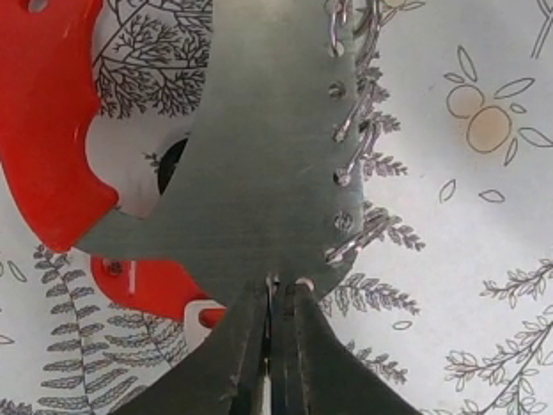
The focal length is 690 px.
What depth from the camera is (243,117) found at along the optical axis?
16.9 centimetres

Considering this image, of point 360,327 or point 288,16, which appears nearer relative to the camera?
point 288,16

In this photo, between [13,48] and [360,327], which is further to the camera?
[360,327]

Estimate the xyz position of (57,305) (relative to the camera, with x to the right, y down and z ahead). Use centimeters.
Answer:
(-5.9, 2.7, 18.7)

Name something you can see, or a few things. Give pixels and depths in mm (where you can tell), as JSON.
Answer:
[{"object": "keyring", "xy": [346, 2]}, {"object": "red grip", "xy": [41, 9], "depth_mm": 171}]

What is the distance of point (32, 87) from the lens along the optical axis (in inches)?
6.69

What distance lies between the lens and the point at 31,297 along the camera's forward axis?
0.19 m

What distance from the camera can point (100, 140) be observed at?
0.597ft

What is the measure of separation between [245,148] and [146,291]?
0.140 ft

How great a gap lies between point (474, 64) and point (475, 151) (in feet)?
0.07

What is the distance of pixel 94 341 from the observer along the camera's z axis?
189 millimetres

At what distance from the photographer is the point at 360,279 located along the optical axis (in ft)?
0.62

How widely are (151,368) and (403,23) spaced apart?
4.51 inches

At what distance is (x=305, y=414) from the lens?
0.257 feet

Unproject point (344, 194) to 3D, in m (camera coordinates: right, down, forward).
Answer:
(0.017, -0.003, 0.174)

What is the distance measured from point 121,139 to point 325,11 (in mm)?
62

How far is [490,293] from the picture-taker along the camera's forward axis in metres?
0.19
